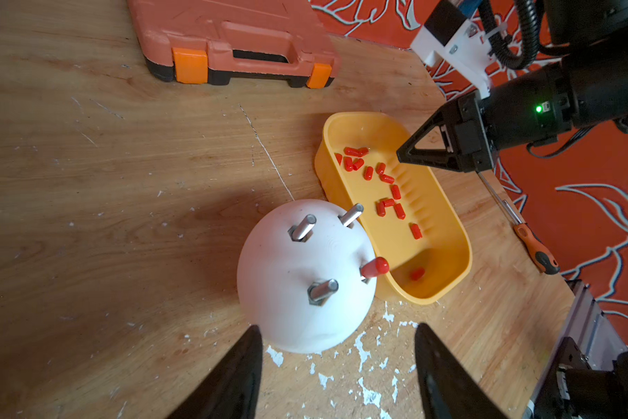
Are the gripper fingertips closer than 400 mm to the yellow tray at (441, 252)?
Yes
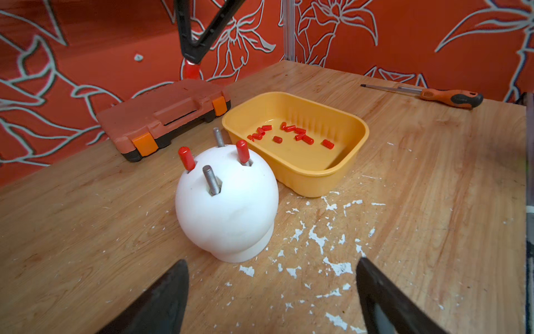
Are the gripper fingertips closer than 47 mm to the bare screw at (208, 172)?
No
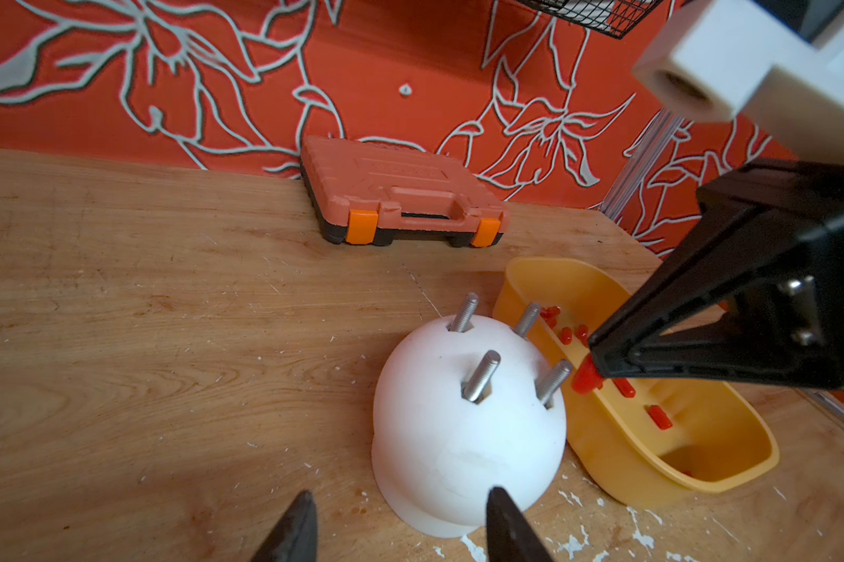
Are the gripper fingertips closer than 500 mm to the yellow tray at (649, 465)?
Yes
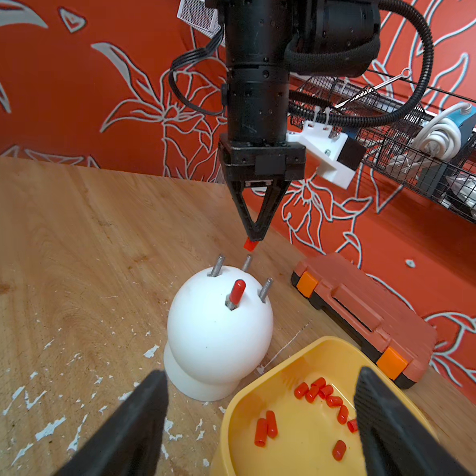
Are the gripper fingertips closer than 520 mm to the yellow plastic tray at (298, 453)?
Yes
